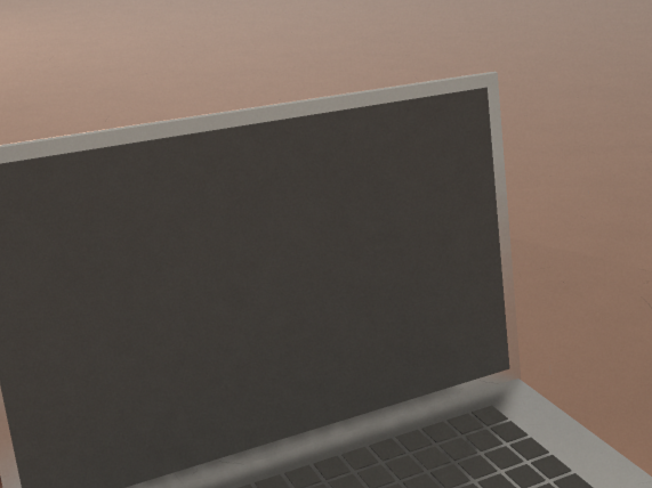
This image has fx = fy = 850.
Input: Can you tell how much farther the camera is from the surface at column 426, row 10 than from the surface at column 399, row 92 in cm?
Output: I'd say 166.0 centimetres.
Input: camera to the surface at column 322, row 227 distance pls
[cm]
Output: It's about 50.5 centimetres away.
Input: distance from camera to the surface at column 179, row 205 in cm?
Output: Close to 46.3 centimetres.
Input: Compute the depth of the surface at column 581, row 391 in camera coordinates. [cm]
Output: Maybe 59.4 centimetres.
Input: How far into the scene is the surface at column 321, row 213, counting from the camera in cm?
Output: The camera is 50.3 centimetres from the surface at column 321, row 213.
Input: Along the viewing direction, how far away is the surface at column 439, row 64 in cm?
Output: Approximately 158.1 centimetres.
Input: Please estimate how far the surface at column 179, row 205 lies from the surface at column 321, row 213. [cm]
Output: They're about 8.8 centimetres apart.
